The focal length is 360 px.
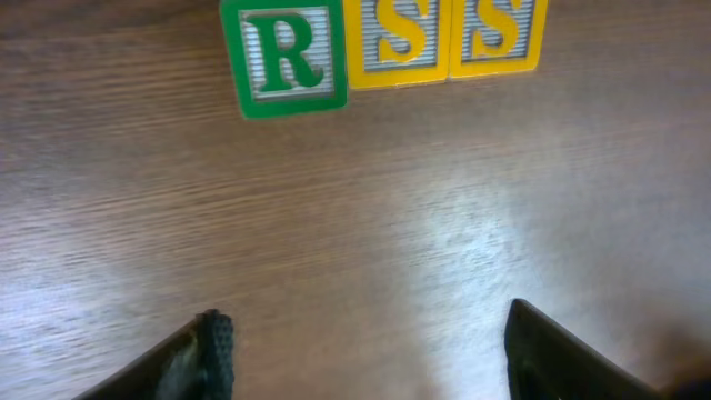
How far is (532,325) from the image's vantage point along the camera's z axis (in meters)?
0.081

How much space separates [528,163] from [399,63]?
0.094m

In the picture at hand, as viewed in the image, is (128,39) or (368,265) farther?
(368,265)

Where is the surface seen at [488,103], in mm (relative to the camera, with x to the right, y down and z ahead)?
(54, -40, 148)

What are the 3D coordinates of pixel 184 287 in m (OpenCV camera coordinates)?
(-0.073, 0.037, 0.152)

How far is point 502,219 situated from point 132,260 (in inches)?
6.45

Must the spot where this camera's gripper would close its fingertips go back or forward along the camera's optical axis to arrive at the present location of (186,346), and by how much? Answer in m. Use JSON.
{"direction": "back", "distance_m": 0.021}

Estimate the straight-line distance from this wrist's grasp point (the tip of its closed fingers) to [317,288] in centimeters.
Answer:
7.5

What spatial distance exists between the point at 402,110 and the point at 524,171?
6.9 cm

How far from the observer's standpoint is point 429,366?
21.0 centimetres

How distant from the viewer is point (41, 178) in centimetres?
12.2

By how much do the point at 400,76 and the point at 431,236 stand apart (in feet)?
0.286

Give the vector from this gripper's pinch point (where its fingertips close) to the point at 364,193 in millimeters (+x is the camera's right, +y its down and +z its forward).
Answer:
(4, -37, 57)

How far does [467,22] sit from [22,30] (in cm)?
12.8

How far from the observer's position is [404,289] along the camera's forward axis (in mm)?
180

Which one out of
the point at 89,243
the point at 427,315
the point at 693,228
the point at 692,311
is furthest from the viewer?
the point at 692,311

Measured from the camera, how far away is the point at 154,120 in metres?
0.122

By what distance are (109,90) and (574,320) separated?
265 millimetres

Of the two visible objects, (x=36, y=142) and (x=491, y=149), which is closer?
(x=36, y=142)

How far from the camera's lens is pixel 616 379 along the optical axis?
61 millimetres

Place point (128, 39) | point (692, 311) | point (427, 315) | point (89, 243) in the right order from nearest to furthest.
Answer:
point (128, 39)
point (89, 243)
point (427, 315)
point (692, 311)

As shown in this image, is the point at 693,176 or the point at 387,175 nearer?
the point at 387,175

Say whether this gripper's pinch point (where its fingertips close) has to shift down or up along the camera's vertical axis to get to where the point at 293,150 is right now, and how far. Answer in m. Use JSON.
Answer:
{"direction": "up", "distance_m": 0.053}

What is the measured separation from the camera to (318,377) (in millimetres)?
193

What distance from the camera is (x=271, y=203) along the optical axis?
145mm

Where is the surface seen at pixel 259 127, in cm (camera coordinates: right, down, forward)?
(-3.5, -2.7, 13.1)

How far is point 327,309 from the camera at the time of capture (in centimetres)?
17.5
